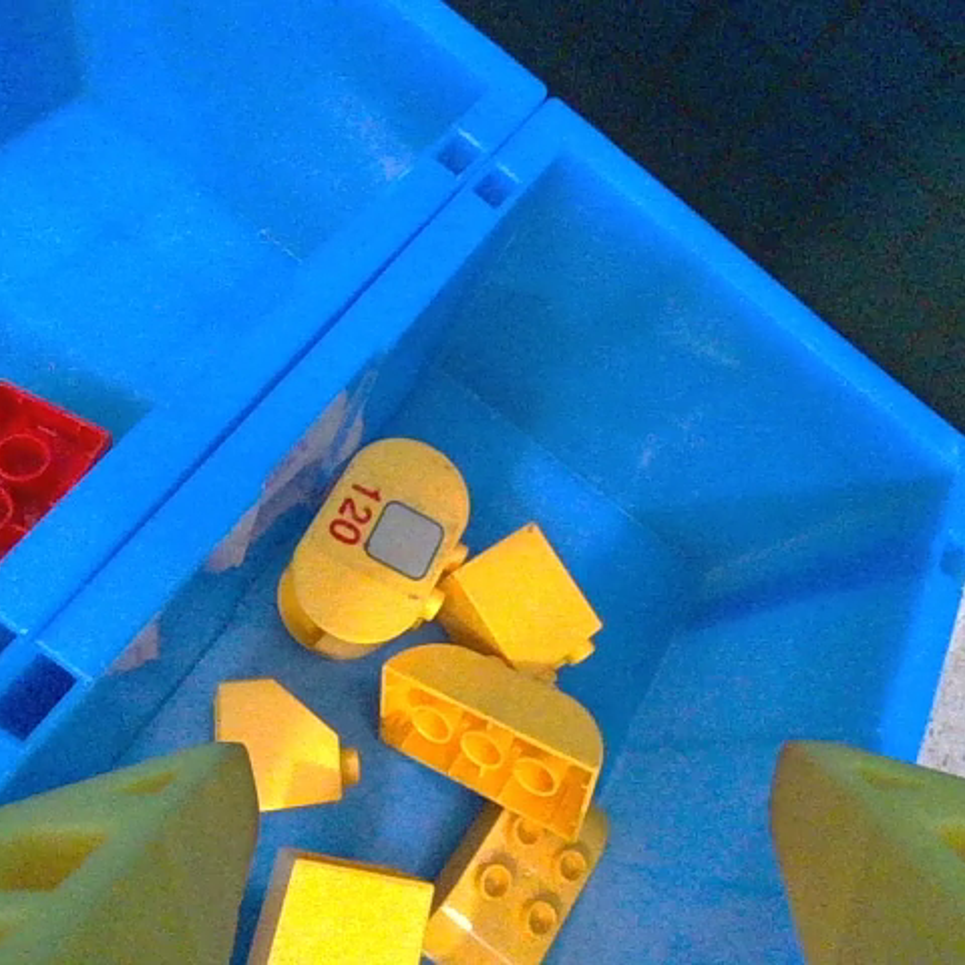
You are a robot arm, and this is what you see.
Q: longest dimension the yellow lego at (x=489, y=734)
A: 6.3 centimetres
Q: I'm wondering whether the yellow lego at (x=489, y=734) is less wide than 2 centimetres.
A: Nope
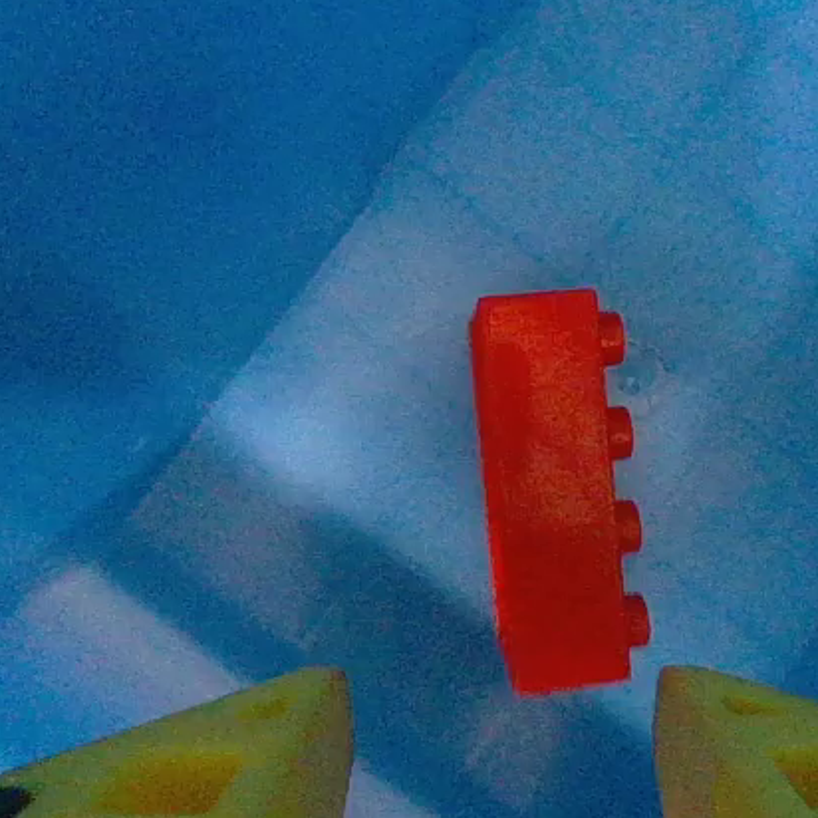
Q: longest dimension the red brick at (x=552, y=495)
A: 6.3 centimetres
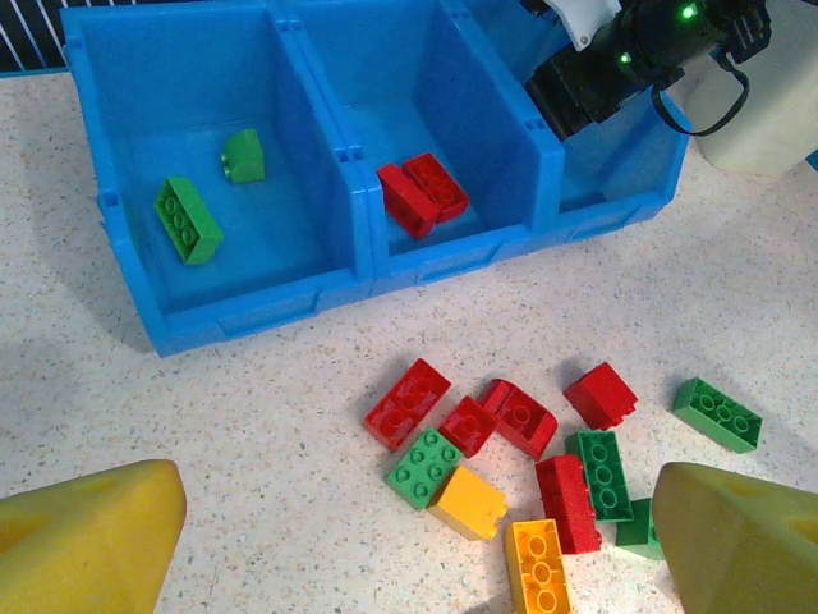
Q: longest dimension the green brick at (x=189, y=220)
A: 7.2 centimetres
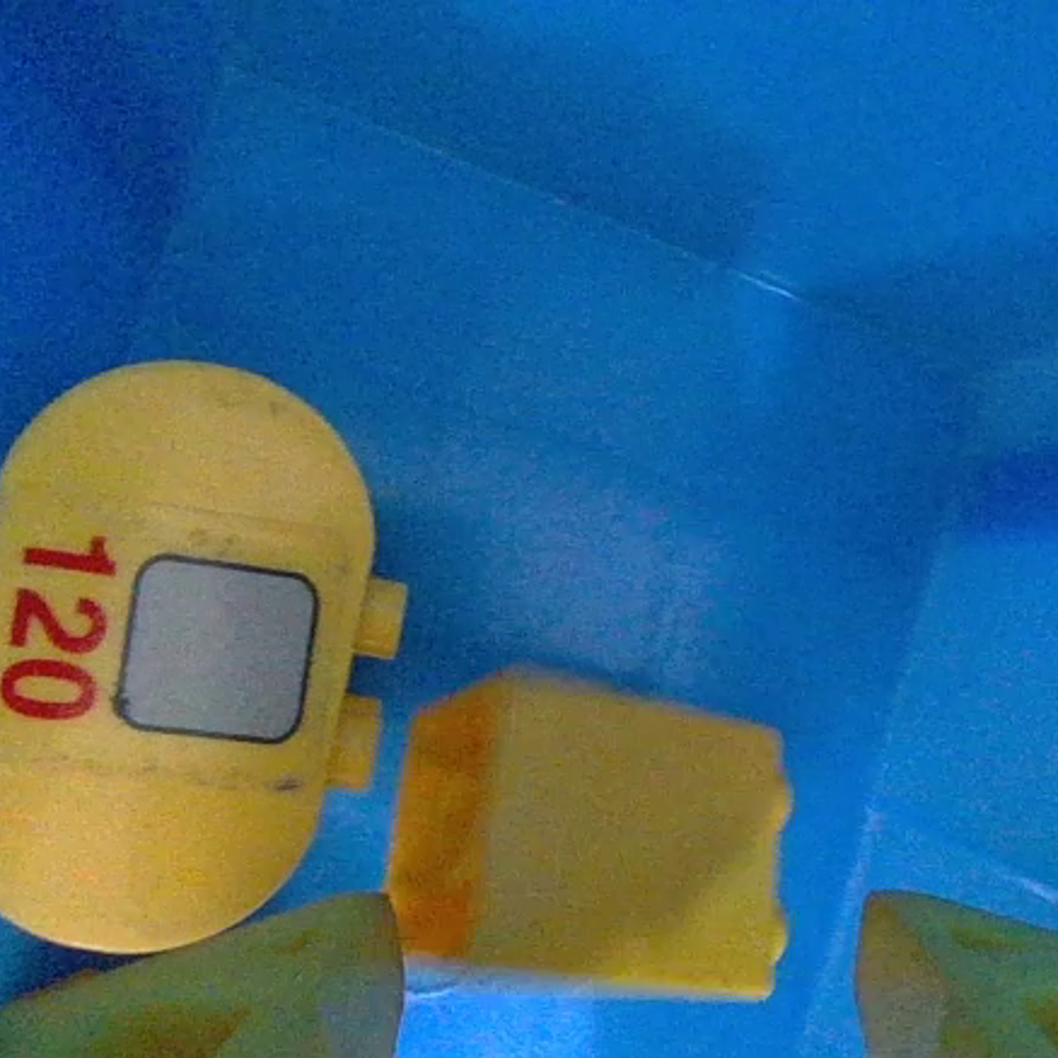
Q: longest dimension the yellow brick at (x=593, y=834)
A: 4.7 centimetres
